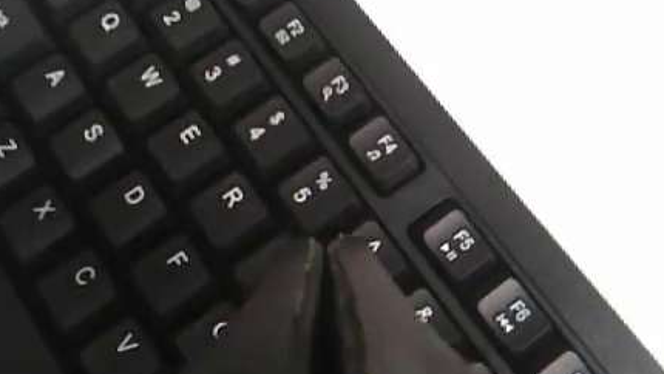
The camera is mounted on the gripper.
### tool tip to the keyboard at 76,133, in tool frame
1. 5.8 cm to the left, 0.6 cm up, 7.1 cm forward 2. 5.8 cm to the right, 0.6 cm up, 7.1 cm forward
1. 5.8 cm to the left, 0.6 cm up, 7.1 cm forward

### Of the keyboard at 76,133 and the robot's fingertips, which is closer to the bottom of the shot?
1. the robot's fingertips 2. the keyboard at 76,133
1. the robot's fingertips

